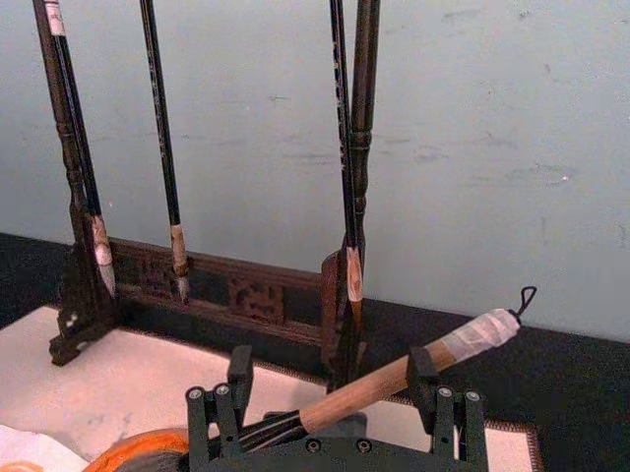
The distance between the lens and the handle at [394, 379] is 19 centimetres.
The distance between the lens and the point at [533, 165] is 35 centimetres.
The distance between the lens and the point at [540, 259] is 38 centimetres.
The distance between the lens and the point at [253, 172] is 46 centimetres.
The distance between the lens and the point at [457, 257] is 41 centimetres.
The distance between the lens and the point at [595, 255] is 36 centimetres.
